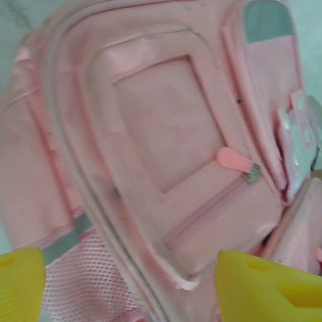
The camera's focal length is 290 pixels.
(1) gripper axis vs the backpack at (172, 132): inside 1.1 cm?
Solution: Nope.
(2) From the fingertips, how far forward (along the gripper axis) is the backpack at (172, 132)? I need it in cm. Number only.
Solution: 11.6
